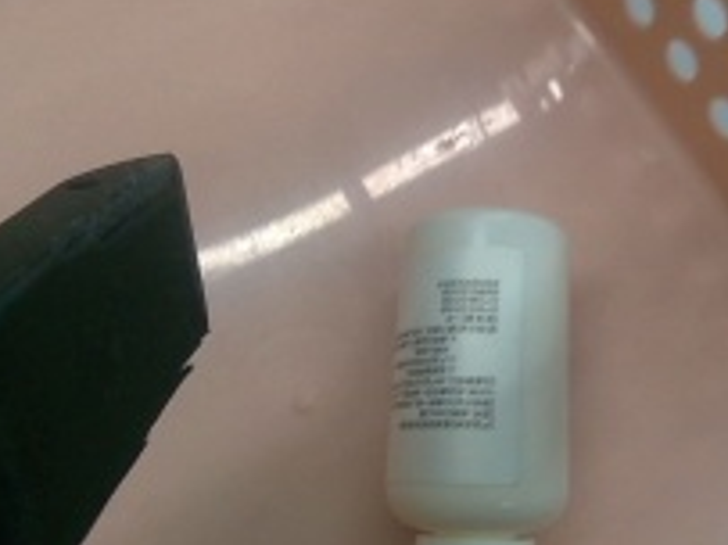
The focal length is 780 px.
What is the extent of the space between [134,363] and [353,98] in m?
0.103

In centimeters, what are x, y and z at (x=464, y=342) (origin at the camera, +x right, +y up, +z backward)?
(1.7, -1.1, -12.6)

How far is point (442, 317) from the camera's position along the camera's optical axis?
12.9 cm

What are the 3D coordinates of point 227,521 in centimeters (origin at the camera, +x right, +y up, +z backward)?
(-2.4, -4.5, -15.1)

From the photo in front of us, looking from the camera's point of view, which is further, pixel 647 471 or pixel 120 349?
pixel 647 471

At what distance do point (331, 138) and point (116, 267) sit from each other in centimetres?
9.6

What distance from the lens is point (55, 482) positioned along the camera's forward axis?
0.070m

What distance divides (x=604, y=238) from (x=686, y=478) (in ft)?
0.169

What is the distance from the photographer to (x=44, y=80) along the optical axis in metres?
0.177

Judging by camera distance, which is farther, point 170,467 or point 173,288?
point 170,467

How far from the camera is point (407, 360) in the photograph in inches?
5.22

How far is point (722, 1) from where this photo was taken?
0.127 m

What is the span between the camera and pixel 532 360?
12.5 centimetres

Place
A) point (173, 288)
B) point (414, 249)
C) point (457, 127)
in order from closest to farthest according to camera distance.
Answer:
1. point (173, 288)
2. point (414, 249)
3. point (457, 127)

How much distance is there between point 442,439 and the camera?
12.3 centimetres

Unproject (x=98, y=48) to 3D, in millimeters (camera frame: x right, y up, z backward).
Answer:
(-56, 48, -178)

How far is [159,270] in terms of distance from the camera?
8.7 centimetres

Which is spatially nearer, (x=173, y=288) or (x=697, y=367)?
(x=173, y=288)

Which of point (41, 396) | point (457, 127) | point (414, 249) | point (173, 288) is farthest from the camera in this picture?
point (457, 127)

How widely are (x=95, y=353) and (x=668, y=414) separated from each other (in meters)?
0.114

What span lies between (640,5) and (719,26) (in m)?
0.022

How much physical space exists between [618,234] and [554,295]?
0.125 ft

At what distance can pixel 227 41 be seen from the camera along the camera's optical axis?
0.177 meters
